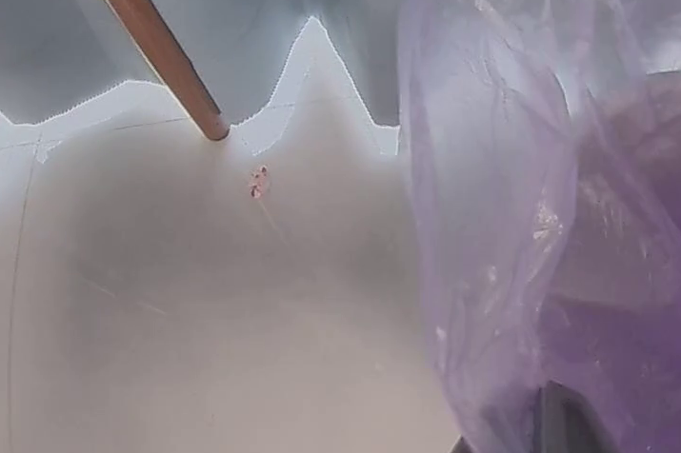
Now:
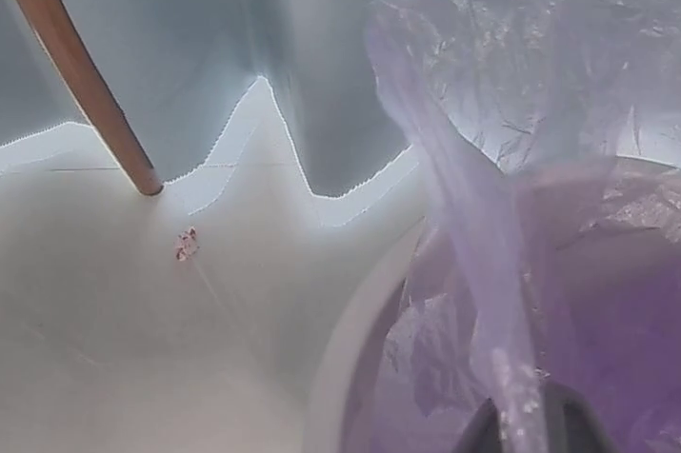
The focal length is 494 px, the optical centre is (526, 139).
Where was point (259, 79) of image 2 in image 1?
[312, 20]
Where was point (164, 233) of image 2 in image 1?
[234, 175]
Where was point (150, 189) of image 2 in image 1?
[217, 134]
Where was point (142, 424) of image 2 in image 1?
[230, 355]
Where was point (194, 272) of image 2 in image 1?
[267, 208]
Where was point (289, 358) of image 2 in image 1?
[364, 279]
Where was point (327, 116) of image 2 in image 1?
[389, 46]
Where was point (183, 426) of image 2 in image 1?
[270, 352]
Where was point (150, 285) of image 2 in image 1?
[225, 225]
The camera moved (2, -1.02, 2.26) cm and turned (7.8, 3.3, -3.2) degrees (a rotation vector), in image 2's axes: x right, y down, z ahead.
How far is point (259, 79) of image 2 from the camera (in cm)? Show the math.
Same point in image 1: (312, 20)
Lens distortion: too large to triangulate
Depth by eye ≈ 46.6 cm
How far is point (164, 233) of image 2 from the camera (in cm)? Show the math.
Same point in image 1: (234, 175)
Lens distortion: too large to triangulate
Depth by eye ≈ 36.7 cm
